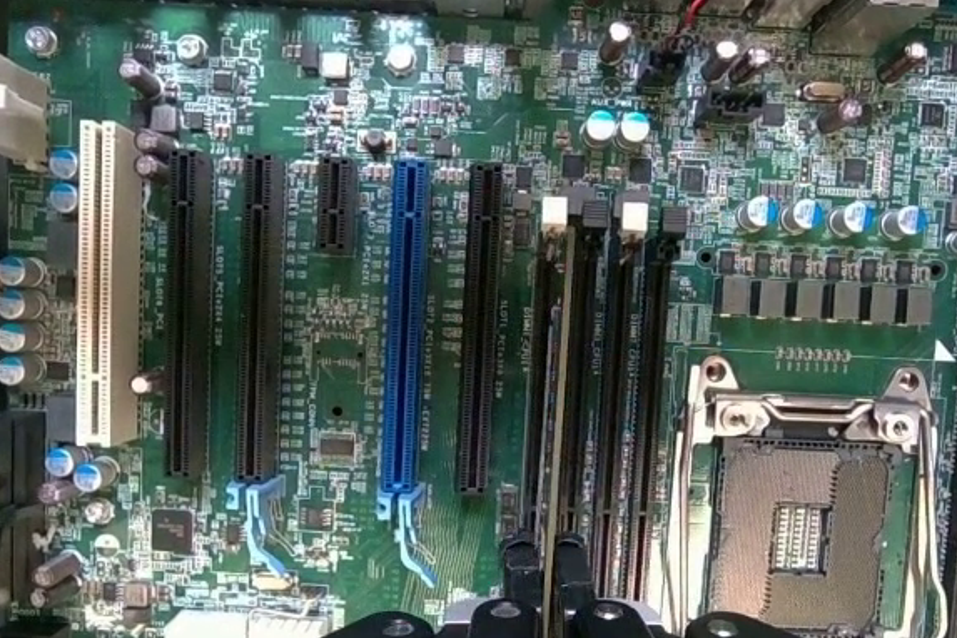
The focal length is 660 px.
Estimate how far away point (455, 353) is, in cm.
18.7
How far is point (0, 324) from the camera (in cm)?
18.8
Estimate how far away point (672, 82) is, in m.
0.178
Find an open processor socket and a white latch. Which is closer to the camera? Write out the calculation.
Open processor socket: at (817, 543), depth: about 18.9 cm
White latch: at (553, 216), depth: about 16.7 cm
Comparison: 16.7 < 18.9
Answer: white latch
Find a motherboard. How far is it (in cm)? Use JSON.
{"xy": [343, 369], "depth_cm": 18.8}
